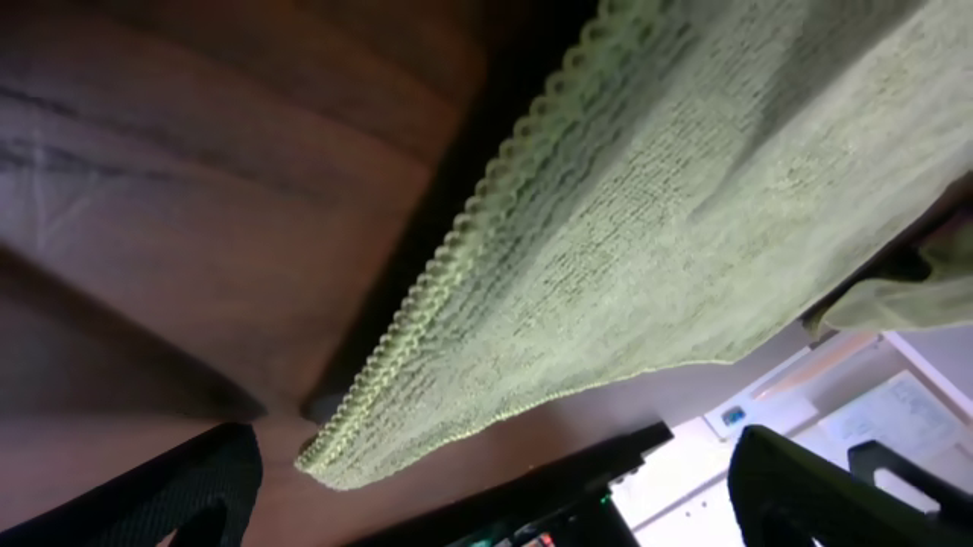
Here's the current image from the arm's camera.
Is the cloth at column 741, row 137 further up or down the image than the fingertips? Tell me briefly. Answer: In the image, the cloth at column 741, row 137 appears further up.
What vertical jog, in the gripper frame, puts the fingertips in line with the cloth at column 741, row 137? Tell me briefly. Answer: It's 5.3 centimeters up in the gripper's frame.
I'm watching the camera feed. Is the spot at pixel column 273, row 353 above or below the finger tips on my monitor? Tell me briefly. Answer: The spot at pixel column 273, row 353 appears above the finger tips in the picture.
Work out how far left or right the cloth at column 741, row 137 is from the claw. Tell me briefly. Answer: About 5.2 centimeters to the right, I think.
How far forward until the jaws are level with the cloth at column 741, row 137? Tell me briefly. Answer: Still 3.1 centimeters.
